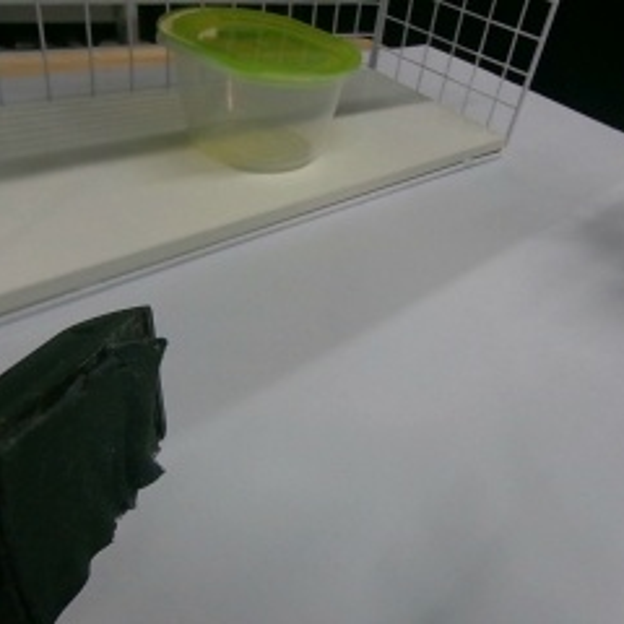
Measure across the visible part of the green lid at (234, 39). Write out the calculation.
Actual size ≈ 10.3 cm
Opposite edges: (159, 25), (358, 64)
Size in pixels = √((358 − 159)² + (64 − 25)²) = 203 px
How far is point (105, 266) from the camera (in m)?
0.235
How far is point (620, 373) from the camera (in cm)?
27.5
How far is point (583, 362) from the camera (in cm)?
27.4
